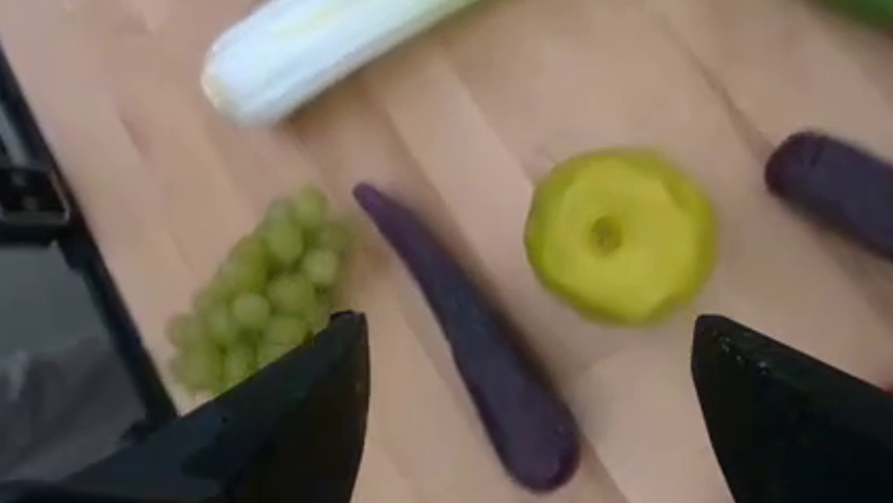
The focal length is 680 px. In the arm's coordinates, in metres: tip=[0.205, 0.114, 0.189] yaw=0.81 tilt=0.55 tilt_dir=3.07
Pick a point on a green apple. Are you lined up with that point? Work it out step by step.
Green apple: pixel (620, 234)
Spot straight below the gripper: (654, 296)
Gap right in the image: about -0.013 m
Gap up in the image: about 0.022 m
Image right, in the arm's axes = (cos(yaw), sin(yaw)) = (cos(0.81), sin(0.81)) = (0.689, 0.724)
Image up, in the arm's axes = (-sin(yaw), cos(yaw)) = (-0.724, 0.689)
Move = gap right * image right + gap up * image up = -0.013 * (0.689, 0.724) + 0.022 * (-0.724, 0.689) = (-0.025, 0.006) m
Goal = tip + move = (0.205, 0.114) + (-0.025, 0.006) = (0.180, 0.120) m
Length of the move = sqrt((-0.025)^2 + 0.006^2) = 0.026 m
Lined up (within 0.02 m)? 0.026 >= 0.02, so no
